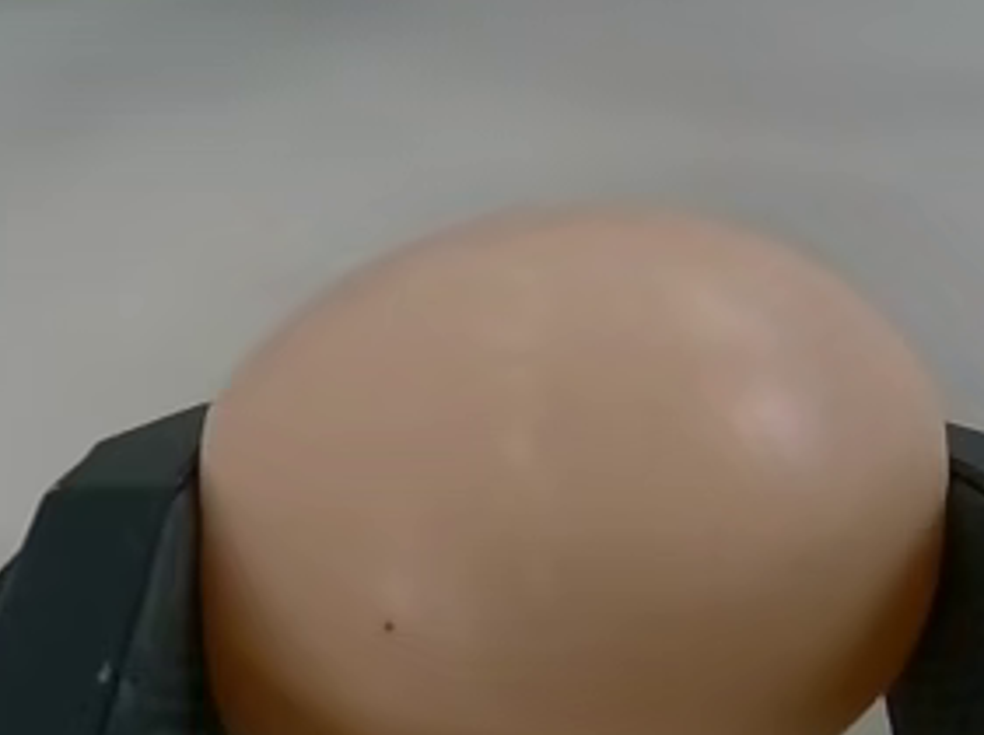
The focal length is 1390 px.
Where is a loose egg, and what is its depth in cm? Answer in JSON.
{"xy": [572, 523], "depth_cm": 7.4}
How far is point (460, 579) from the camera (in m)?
0.074
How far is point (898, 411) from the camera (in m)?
0.082
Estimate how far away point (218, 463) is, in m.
0.083
